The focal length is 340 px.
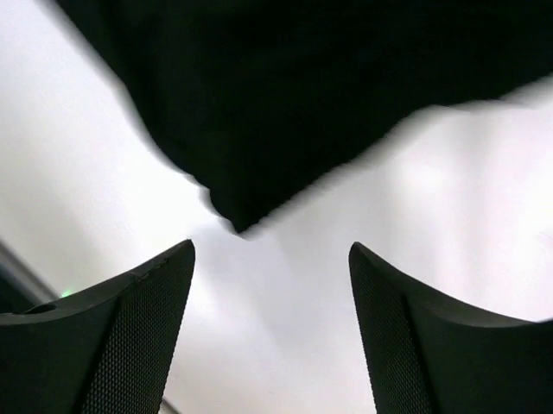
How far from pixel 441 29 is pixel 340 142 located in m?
0.070

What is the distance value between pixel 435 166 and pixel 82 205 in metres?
0.212

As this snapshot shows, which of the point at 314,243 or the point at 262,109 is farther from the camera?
the point at 314,243

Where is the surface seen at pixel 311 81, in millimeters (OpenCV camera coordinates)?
(13, -61, 166)

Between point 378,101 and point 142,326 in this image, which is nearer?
point 142,326

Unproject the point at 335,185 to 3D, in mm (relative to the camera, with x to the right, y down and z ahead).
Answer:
(30, -11, 201)

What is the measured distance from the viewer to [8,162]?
0.618 feet

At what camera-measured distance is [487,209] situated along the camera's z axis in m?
0.212

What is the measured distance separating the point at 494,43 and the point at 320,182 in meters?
0.108

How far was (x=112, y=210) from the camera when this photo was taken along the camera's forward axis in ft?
0.682

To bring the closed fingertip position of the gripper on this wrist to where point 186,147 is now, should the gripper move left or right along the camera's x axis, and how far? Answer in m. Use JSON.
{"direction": "left", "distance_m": 0.048}

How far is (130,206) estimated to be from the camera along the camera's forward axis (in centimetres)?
20.7

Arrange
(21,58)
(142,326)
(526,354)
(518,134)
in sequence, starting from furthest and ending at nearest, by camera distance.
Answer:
(518,134), (21,58), (142,326), (526,354)

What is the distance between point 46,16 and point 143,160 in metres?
0.077

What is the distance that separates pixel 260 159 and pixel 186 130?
4.3cm

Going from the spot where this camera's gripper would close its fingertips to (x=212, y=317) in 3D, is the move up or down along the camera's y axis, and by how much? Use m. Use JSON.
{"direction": "down", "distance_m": 0.070}

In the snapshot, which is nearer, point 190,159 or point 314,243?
point 190,159

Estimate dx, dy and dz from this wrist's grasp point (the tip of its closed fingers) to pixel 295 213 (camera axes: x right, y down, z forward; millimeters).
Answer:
(13, -14, 63)

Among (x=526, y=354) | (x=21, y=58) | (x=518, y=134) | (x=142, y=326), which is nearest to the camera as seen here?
(x=526, y=354)

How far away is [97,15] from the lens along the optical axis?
14.9 centimetres

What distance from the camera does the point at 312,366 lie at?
0.305 metres

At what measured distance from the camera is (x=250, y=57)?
0.159m

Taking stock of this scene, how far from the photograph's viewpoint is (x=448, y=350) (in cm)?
5.9

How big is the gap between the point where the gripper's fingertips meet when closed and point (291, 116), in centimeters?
7.1

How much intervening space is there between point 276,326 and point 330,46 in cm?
21.0

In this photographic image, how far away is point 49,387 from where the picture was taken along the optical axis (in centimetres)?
6.2

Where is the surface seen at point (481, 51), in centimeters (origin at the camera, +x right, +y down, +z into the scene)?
(9.4, -7.3, 15.9)
